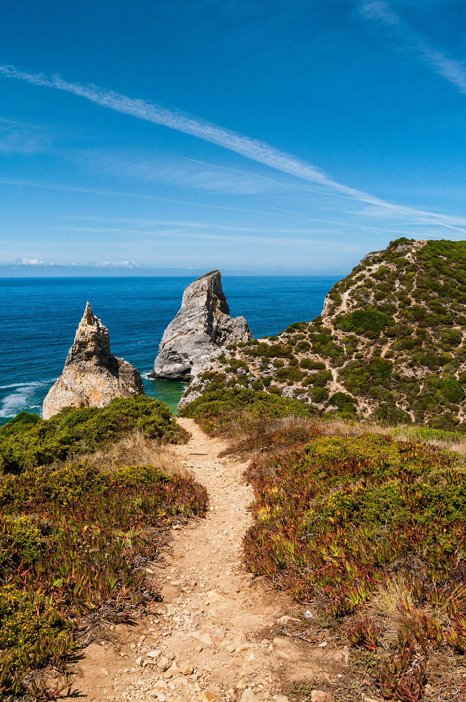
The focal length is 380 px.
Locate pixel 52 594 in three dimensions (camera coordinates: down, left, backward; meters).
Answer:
(3.23, 2.38, -5.00)

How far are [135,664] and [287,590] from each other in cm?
222

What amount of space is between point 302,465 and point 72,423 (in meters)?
9.98

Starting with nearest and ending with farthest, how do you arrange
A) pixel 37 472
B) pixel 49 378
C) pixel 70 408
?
pixel 37 472, pixel 70 408, pixel 49 378

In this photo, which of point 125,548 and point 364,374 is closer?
point 125,548

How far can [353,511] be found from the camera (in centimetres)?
631

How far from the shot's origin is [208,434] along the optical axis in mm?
16078

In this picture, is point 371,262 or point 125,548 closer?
point 125,548

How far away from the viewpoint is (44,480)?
8.55 meters

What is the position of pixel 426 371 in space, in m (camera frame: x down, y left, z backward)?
(1.97, -18.58, -36.19)

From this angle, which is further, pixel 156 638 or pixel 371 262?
pixel 371 262

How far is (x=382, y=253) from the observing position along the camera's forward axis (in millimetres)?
53094

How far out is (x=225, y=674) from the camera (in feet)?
13.5

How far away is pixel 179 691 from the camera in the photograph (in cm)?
394

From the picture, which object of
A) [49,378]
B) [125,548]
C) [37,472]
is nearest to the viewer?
[125,548]

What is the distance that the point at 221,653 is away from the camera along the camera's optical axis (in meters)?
4.43

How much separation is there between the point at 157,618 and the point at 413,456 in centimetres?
626

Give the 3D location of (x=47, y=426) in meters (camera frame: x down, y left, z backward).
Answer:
(3.08, 7.57, -15.45)

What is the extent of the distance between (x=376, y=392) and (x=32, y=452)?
3034 centimetres

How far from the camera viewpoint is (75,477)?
8.47 m

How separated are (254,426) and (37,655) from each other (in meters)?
10.7

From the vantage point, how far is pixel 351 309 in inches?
1790

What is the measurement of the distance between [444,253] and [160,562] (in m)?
55.6
